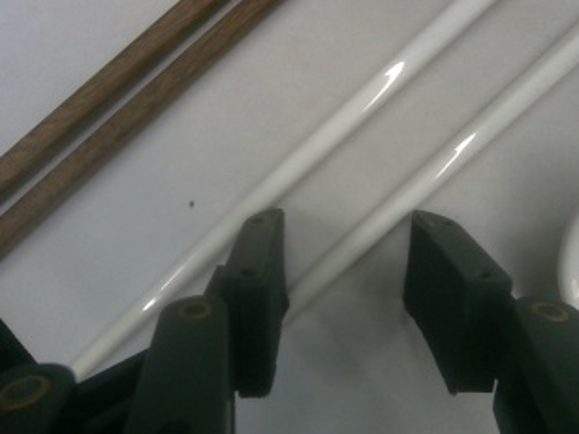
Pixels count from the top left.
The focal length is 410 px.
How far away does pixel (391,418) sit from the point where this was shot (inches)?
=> Approximately 4.4in
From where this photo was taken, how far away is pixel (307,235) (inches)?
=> Approximately 4.3in
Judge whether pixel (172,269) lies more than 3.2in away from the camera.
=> Yes
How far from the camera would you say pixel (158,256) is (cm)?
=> Approximately 11.2cm
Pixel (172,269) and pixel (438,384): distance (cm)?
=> Approximately 7.9cm
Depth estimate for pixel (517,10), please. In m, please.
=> Approximately 0.102m
